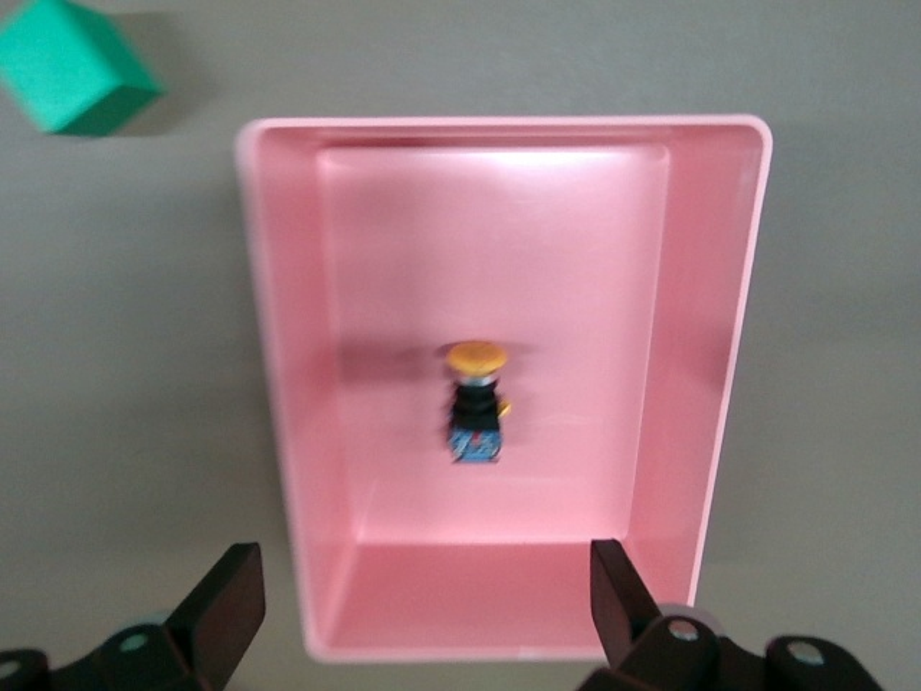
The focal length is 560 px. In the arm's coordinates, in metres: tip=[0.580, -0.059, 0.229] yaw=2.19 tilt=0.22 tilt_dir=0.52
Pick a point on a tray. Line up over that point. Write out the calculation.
Tray: at (504, 128)
Going straight down, the gripper lands at: (451, 325)
Offset right in the image ≈ 0.030 m
Offset up in the image ≈ 0.122 m
Image right, in the arm's axes = (cos(yaw), sin(yaw)) = (cos(2.19), sin(2.19)) = (-0.580, 0.814)
Image up, in the arm's axes = (-sin(yaw), cos(yaw)) = (-0.814, -0.580)
Move = offset right × image right + offset up × image up = 0.030 × (-0.580, 0.814) + 0.122 × (-0.814, -0.580) = (-0.117, -0.046) m
Goal = tip + move = (0.580, -0.059) + (-0.117, -0.046) = (0.463, -0.105) m
Distance to move = √((-0.117)² + (-0.046)²) = 0.126 m
Lined up already (within 0.02 m)? 0.126 ≥ 0.02, so no
